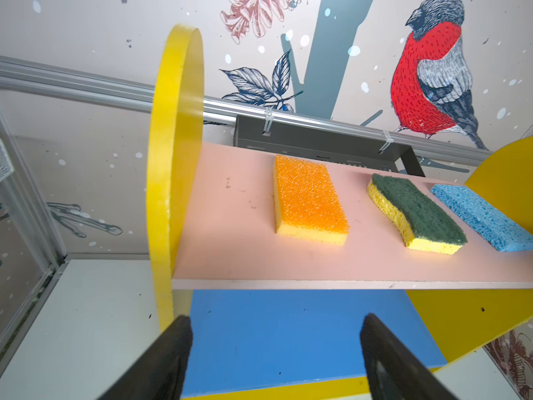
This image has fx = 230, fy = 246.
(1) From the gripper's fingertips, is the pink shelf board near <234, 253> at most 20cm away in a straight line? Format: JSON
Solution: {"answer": true}
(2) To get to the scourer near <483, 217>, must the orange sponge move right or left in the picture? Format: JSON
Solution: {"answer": "right"}
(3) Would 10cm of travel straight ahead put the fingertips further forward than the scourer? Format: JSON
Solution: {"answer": false}
